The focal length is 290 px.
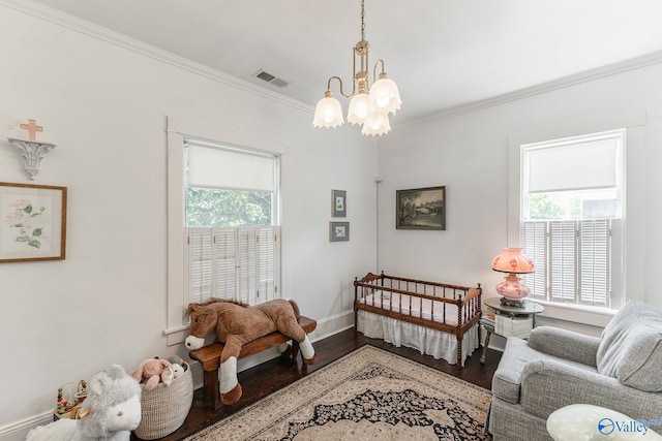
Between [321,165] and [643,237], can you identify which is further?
[321,165]

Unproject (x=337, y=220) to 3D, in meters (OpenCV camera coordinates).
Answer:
(0.09, 0.00, 3.74)

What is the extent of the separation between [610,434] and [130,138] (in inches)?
125

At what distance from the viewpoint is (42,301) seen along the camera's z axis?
1.85 meters

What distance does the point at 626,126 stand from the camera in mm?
2496

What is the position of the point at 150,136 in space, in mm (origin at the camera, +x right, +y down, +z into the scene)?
(-1434, -665, 2266)

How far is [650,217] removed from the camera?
2.41 meters

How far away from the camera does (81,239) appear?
1.98m

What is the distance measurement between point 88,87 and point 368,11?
2009 mm

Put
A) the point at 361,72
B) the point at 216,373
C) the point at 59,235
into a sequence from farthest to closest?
the point at 216,373 → the point at 59,235 → the point at 361,72

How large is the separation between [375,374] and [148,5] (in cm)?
335

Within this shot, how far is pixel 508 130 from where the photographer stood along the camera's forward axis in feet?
10.3

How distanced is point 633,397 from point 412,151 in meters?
3.12

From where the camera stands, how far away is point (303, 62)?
8.09ft

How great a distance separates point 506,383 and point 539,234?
183 centimetres

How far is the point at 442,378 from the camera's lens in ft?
8.54

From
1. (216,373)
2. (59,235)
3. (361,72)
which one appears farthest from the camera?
(216,373)

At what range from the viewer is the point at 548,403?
1588mm

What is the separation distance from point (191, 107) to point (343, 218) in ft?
7.04

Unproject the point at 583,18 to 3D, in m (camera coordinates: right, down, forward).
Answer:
(1.71, -1.37, 1.93)

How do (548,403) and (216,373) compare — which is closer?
(548,403)

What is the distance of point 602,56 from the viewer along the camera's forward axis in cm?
238

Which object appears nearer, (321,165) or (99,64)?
(99,64)
